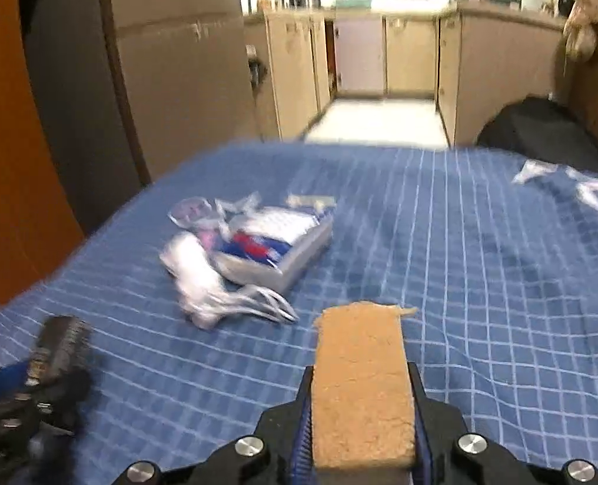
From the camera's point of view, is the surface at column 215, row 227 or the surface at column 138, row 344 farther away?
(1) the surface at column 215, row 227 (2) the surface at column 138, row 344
1
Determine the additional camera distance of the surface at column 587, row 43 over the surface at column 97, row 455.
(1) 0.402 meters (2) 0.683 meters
2
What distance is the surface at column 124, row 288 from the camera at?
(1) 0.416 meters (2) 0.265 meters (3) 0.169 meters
2
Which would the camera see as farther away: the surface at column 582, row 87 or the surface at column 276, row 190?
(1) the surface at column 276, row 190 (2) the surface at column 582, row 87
2
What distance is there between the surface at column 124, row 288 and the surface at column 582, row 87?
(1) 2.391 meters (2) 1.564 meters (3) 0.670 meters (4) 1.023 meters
2
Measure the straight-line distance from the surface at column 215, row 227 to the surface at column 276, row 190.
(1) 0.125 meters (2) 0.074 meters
2
